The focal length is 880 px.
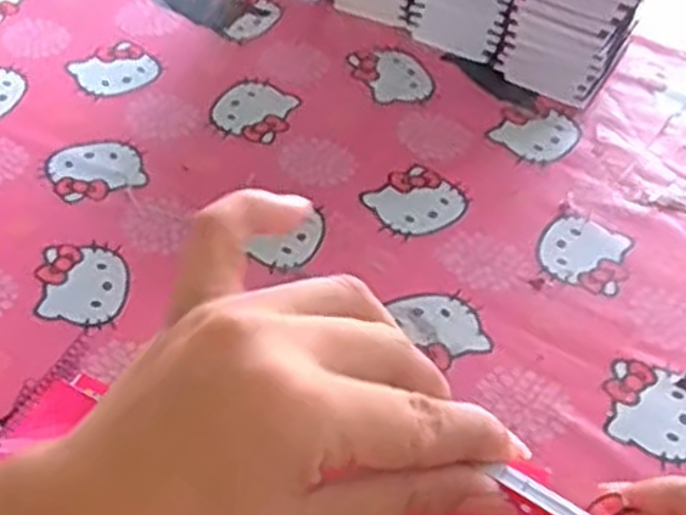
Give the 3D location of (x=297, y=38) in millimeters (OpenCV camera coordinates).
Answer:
(-50, -218, 931)

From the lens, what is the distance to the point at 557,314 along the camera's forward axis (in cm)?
71.0

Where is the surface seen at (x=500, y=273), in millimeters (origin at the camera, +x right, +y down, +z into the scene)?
(125, 16, 734)

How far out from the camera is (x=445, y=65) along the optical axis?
2.986 feet

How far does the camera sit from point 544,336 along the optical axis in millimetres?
693

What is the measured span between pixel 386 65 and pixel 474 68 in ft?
0.303

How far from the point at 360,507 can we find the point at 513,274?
53.2 cm

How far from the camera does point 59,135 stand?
0.789 metres

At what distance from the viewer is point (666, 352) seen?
0.692 m

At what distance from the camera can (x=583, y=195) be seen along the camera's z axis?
2.643 feet

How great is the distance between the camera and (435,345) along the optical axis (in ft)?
2.209

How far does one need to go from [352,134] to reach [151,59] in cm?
21.4

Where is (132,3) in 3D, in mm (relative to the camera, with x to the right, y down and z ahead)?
(-221, -259, 937)

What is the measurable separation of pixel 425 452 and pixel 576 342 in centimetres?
49.5

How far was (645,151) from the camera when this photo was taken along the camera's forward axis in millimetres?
856

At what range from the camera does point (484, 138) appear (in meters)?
0.845
